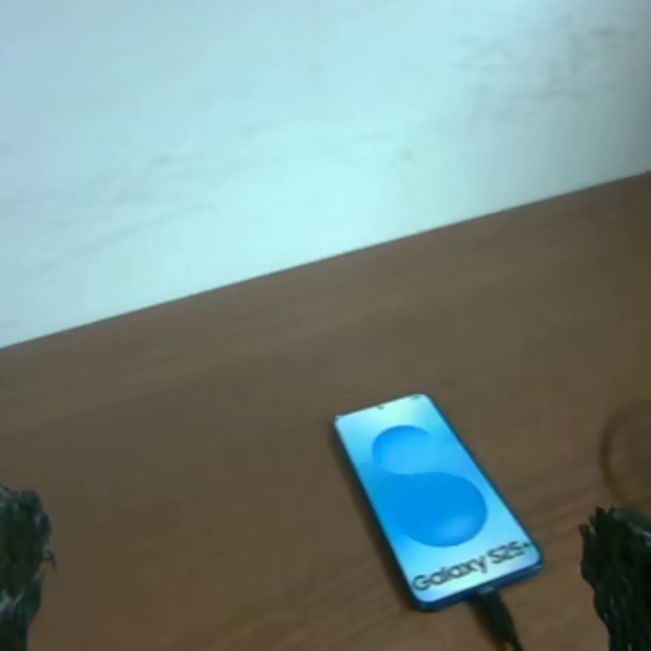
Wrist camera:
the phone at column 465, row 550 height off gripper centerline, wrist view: down: 18.1 cm
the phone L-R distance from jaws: right: 7.6 cm
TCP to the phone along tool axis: 16.5 cm
